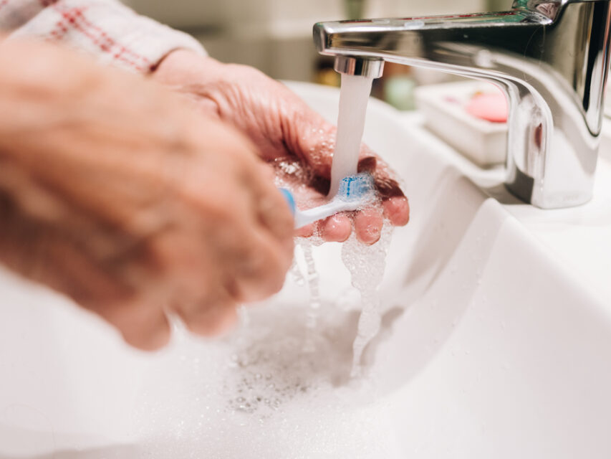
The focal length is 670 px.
- Given 400 mm, is the white soap dish at (462, 122) nearer the camera than that? True or false?
- false
- Measure how far the toothbrush at (339, 203) and the white soap dish at (462, 122) are from each other. In millimetres, please. Tell me briefly.
- Approximately 187 mm.
- What's the distance from my viewpoint to the toothbrush at (339, 203)? In millimetres, please. Tell me briefly.
- 469 mm, roughly.
- How far back from the lens is the surface at (191, 264)? In millimetres, please. Tell me briefly.
- Looks like 293 mm.
- What's the camera's distance to the surface at (124, 244)? In millimetres, please. Tell me briefly.
- 281 mm.
- How far from the camera would you say the surface at (94, 39) is? In millimetres, please. Tell me briefly.
- The camera is 614 mm from the surface at (94, 39).
